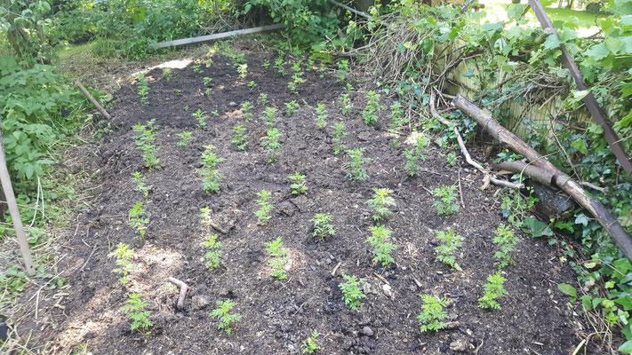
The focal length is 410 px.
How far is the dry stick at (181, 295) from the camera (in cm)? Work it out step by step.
Endpoints: (171, 276), (181, 309)
Physical size: about 22.5 cm
Apparent size = sqrt((181 - 171)^2 + (309 - 276)^2) = 34 px
Distance = focal length * physical size / apparent size = 410 * 22.5 / 34 = 271.3 cm
